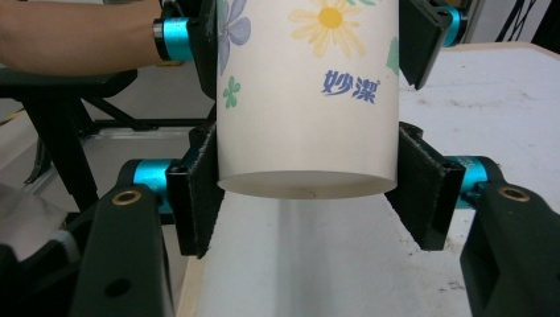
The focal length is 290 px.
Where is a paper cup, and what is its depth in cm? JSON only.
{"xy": [308, 52], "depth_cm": 7.7}
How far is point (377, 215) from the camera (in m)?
0.23
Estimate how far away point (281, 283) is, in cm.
18.9
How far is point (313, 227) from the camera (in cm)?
22.2
